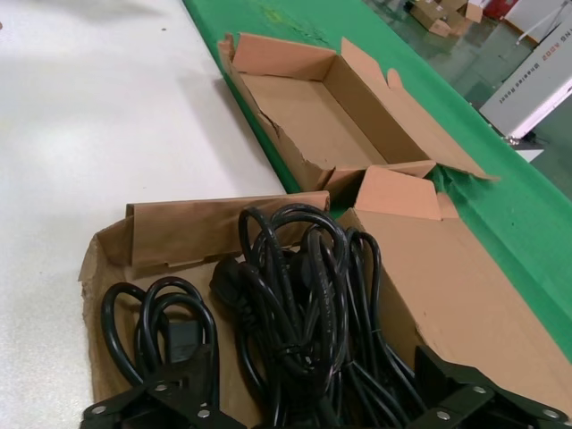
What's the distance to the spot at column 9, row 305 from the camera position? Report lengths in centimetres. Number only. 22.2
I want to know how far the spot at column 138, row 309 is from the spot at column 215, row 205. Report lengths in centimetres. Number only. 9.0
From where the camera stands, is the spot at column 215, row 205 or the spot at column 280, row 326 closer? spot at column 280, row 326
Please verify whether the lens is less than 19cm from the spot at column 478, row 323. Reply YES or NO. NO
Is the spot at column 407, row 28 out past 1000cm from the camera? Reply YES or NO. NO
Give me the depth of the spot at column 138, row 309. Report lengths in centimetres. Number only. 24.3
If you stretched a string from the spot at column 478, row 323 straight to the spot at column 9, row 305, how long would it be? Report lengths in centimetres. Number only. 39.1
